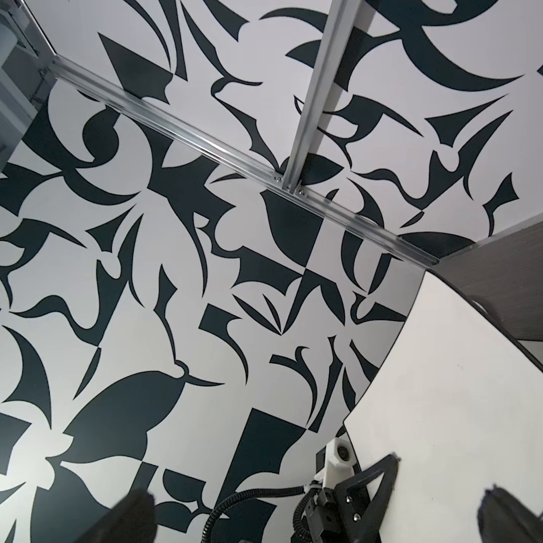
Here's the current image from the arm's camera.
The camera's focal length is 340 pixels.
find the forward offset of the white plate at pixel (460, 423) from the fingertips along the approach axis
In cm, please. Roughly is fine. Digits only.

15

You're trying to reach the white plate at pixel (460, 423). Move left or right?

right

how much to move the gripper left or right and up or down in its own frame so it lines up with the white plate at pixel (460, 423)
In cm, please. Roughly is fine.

right by 12, down by 12

